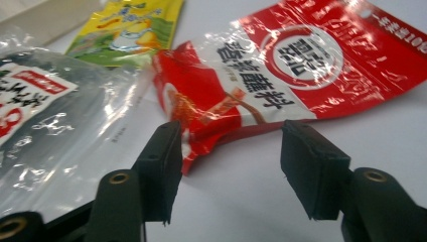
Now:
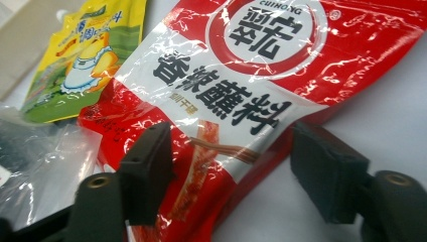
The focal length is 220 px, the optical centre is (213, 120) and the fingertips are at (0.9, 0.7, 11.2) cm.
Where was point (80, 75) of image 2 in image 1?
[126, 41]
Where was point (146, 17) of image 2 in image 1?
[179, 18]
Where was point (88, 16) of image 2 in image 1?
[129, 6]
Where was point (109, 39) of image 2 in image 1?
[151, 24]
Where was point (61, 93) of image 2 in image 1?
[110, 49]
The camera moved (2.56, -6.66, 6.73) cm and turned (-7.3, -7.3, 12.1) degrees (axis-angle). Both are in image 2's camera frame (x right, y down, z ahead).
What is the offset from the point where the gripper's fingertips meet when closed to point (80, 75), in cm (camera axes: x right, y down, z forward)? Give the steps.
Match in image 1: (126, 41)
Lens distortion: small
Without the rotation = (126, 41) rotated by (7.3, 7.3, -12.1) degrees = (136, 30)
Parallax in x = 136 − 80 = 56 px
Pixels from centre = 136 − 213 = -77 px
Depth = (focal length × move right − pixels from centre × move ahead) ÷ parallax = (220 × 2.56 − (-77) × 6.73) ÷ 56 = (563.2 − (-518.21)) ÷ 56 = 1081.41 ÷ 56 = 19.3 cm
Right of the camera ≈ -11.8 cm
Down from the camera ≈ -4.1 cm
Offset = (right, down, depth) − fingertips = (-11.8, -4.1, 19.3) − (0.9, 0.7, 11.2) = (-12.7, -4.8, 8.1) cm
Between the fingers? no
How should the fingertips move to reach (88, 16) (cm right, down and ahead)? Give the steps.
Match in image 1: (129, 6)
Lens distortion: small
Without the rotation = (129, 6) rotated by (7.3, 7.3, -12.1) degrees = (130, -7)
Parallax in x = 130 − 88 = 42 px
Pixels from centre = 130 − 213 = -83 px
Depth = (focal length × move right − pixels from centre × move ahead) ÷ parallax = (220 × 2.56 − (-83) × 6.73) ÷ 42 = (563.2 − (-558.59)) ÷ 42 = 1121.79 ÷ 42 = 26.7 cm
Right of the camera ≈ -15.4 cm
Down from the camera ≈ -12.8 cm
Offset = (right, down, depth) − fingertips = (-15.4, -12.8, 26.7) − (0.9, 0.7, 11.2) = (-16.3, -13.5, 15.5) cm
Between the fingers? no
